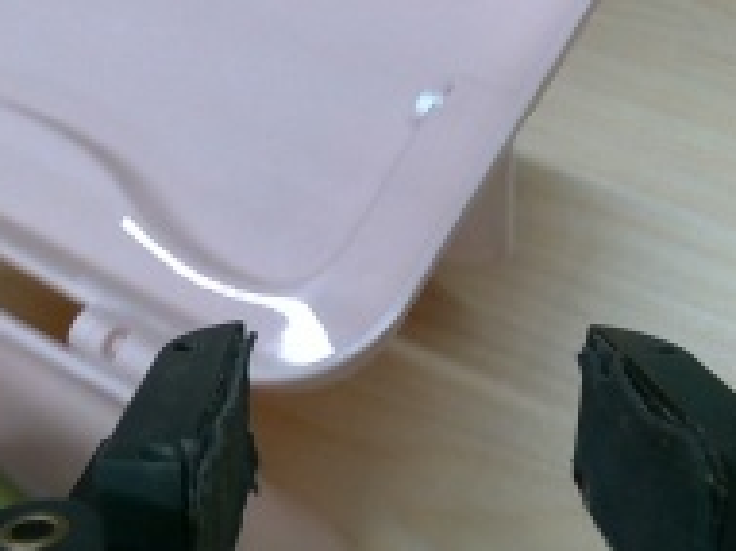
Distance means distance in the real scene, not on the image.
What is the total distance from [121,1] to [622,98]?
0.529 ft

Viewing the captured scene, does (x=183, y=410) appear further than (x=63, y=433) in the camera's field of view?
No

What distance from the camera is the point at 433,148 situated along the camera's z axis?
0.175 meters

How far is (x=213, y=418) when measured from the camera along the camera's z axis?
0.260 feet

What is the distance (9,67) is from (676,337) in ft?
0.649

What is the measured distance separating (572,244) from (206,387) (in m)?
0.202

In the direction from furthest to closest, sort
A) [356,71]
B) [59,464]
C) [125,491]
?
[59,464] → [356,71] → [125,491]

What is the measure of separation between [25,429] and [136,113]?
130mm

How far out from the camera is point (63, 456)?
0.267 metres

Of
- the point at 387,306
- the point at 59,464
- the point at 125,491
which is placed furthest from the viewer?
the point at 59,464

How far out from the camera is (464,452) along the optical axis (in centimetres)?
25.0

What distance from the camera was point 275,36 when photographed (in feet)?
0.677

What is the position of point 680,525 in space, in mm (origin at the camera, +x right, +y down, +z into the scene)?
(28, 23, 76)

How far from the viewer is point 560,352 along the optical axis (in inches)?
10.05

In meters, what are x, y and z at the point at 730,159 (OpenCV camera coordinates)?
(0.113, -0.036, 0.268)

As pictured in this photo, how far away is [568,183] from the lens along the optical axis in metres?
0.275

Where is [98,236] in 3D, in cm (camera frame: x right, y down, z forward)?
(-5.9, -0.8, 18.1)

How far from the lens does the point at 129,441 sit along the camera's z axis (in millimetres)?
73

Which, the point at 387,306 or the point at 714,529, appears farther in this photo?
the point at 387,306

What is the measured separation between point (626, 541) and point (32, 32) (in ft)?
0.628

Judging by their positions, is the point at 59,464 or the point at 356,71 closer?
the point at 356,71

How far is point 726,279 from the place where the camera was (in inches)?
10.02

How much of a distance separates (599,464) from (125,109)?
0.489ft
